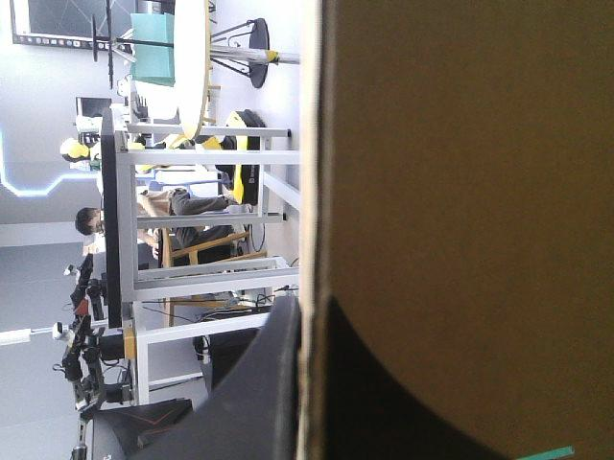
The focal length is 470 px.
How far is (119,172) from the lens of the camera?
175.3cm

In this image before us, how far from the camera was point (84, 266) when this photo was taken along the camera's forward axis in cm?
243.9

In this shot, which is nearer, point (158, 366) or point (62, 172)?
point (158, 366)

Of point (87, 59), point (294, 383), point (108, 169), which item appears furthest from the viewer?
point (87, 59)

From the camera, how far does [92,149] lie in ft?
10.386

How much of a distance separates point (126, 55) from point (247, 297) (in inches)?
76.91

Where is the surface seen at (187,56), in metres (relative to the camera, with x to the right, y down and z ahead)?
(-0.520, -0.679, 2.149)

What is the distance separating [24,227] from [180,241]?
8.961 feet

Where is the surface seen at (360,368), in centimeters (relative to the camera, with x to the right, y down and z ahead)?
(1.0, 2.8, 8.3)

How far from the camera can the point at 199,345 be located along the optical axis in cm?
241.8

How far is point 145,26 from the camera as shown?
328.4cm

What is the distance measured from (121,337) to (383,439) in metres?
2.162

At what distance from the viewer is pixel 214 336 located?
2.285 metres

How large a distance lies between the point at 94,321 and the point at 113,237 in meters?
0.568

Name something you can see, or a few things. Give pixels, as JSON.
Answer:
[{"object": "board", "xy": [460, 192]}]

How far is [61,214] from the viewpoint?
544.3 cm

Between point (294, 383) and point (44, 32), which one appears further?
point (44, 32)

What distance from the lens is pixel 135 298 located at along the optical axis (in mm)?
1923
